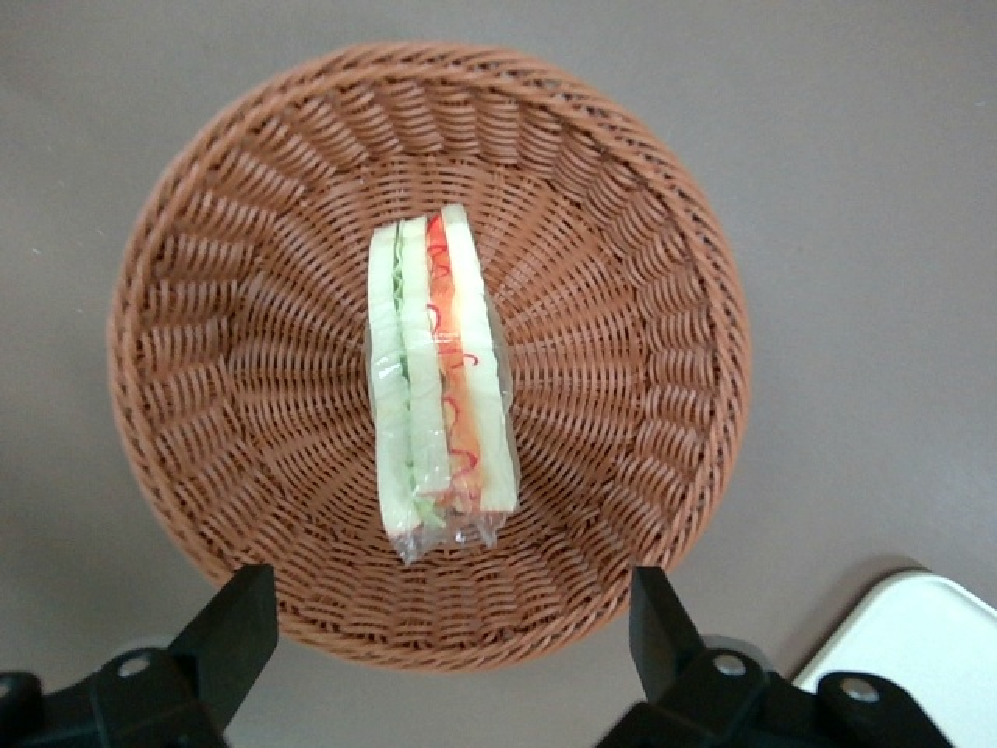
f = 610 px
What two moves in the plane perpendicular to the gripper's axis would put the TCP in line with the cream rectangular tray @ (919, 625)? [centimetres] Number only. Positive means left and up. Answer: -26.0, -12.2
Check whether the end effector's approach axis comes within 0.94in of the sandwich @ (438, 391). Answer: No
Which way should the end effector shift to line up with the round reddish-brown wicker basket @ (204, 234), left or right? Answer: left
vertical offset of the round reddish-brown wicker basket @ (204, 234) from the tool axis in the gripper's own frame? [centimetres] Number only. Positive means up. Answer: 10.0
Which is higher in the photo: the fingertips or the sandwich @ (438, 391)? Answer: The sandwich @ (438, 391)
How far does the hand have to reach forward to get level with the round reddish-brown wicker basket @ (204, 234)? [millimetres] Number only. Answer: 132
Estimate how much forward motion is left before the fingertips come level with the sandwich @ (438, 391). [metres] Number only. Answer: 0.068
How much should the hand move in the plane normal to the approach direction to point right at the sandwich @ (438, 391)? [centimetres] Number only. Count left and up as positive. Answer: 1.1, 3.8
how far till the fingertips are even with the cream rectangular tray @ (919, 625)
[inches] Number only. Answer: 6.8
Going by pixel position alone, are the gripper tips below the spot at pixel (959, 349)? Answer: Yes
